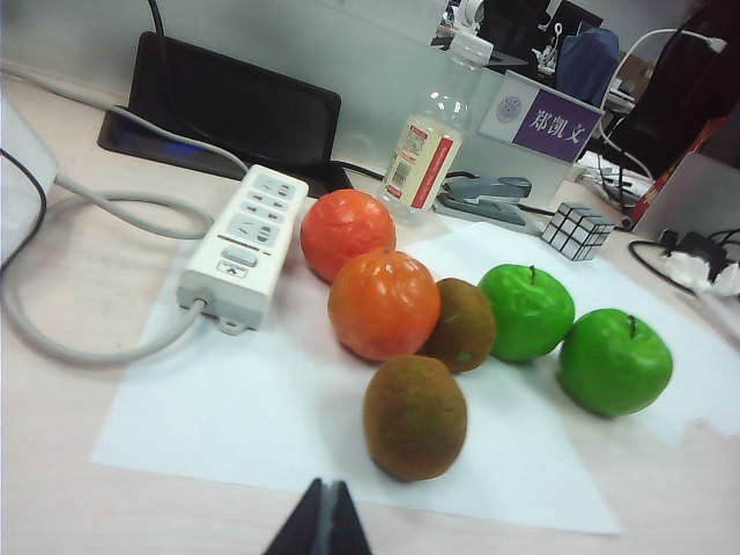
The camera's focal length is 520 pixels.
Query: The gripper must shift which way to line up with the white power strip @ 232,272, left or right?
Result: Left
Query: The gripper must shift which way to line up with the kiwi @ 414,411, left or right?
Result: Right
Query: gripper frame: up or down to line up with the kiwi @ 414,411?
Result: Down
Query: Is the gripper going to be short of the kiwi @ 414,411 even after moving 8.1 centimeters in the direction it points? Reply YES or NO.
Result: YES
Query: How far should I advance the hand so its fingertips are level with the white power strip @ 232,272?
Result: About 9.0 inches
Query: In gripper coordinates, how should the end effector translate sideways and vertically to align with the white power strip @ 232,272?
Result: Left by 3.4 inches, down by 3.1 inches
